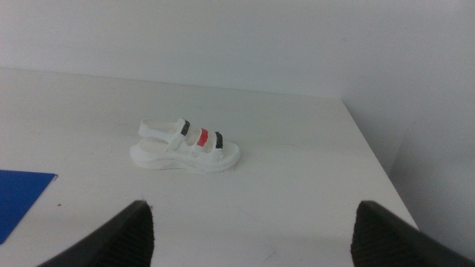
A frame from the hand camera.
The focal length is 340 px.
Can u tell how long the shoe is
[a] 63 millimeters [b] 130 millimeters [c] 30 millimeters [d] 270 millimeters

[b]

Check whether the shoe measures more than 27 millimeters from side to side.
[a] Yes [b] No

[a]

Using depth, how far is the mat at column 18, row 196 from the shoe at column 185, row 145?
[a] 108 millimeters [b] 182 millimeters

[b]

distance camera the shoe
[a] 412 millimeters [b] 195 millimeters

[a]

